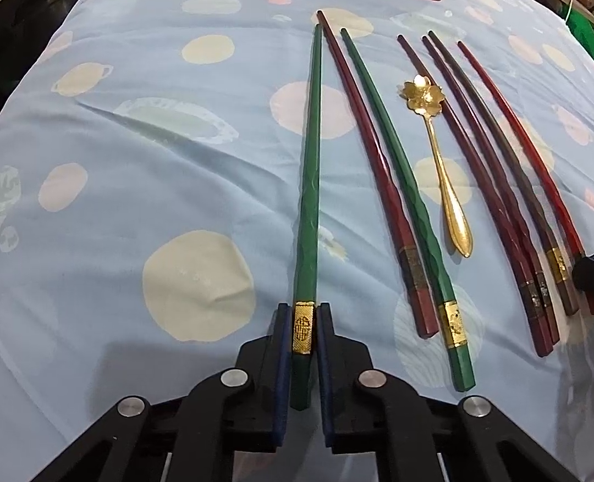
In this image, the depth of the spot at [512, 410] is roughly 11.9 cm.
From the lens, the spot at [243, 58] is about 18.8 cm away.
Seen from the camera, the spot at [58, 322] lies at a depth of 11.4 cm.
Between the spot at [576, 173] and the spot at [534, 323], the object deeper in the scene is the spot at [576, 173].
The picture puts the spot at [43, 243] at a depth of 12.6 cm.
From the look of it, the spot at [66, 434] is 9.6 cm from the camera.
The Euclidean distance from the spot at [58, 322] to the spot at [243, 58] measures 17.9 cm.
